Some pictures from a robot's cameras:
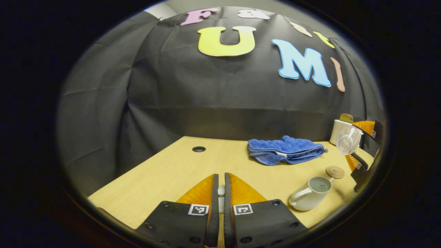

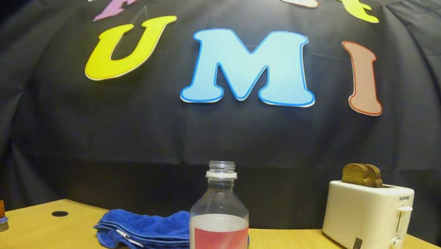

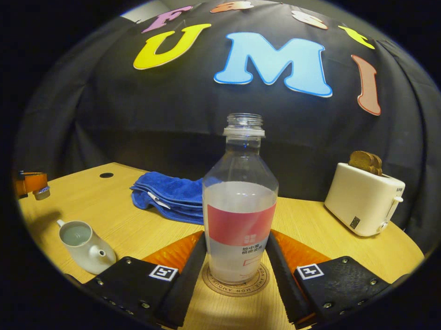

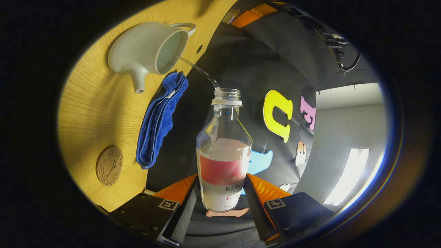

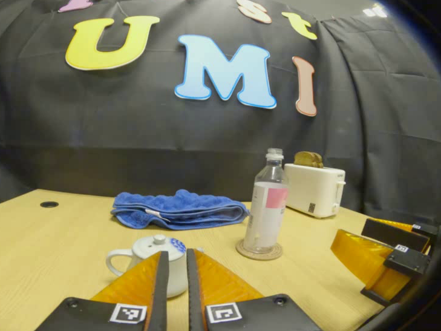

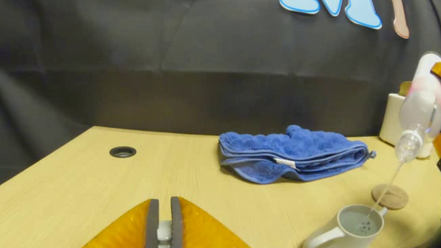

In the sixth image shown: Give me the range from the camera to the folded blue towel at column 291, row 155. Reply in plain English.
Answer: Close to 17.1 in.
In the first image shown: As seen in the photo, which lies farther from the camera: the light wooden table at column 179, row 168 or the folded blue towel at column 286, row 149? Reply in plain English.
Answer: The folded blue towel, it's more distant.
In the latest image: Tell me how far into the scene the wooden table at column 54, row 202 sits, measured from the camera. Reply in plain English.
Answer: I'd estimate 9.2 in.
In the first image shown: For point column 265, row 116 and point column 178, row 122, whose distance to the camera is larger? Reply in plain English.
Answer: Point column 178, row 122, it's more distant.
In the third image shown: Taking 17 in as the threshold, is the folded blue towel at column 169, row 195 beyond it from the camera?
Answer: Nope
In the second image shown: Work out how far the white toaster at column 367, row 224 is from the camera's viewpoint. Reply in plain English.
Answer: It's roughly 9.6 in from the lens.
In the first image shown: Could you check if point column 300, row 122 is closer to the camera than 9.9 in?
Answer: Nope
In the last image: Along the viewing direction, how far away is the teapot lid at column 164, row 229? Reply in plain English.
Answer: 3.9 in or so.
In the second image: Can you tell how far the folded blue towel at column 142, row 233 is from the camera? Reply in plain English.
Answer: Depth: 11.8 in.
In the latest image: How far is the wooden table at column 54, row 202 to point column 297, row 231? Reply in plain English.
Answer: About 14.0 in apart.
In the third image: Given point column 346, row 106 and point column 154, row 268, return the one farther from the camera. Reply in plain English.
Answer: Point column 346, row 106, I'd say.
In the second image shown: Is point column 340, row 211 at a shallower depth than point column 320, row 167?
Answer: Yep
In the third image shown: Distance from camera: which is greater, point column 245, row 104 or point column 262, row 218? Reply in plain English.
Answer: It would be point column 245, row 104.
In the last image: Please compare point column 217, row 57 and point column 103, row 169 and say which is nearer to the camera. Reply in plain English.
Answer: It looks like point column 103, row 169 is nearer.
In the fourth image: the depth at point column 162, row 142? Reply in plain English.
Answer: It's roughly 16.6 in from the lens.
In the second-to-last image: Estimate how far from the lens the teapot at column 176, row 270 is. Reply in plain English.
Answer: Maybe 7.2 in.
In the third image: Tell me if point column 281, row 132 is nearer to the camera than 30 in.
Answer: Yep
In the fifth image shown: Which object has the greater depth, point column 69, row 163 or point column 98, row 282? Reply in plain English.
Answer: Point column 69, row 163 is deeper.
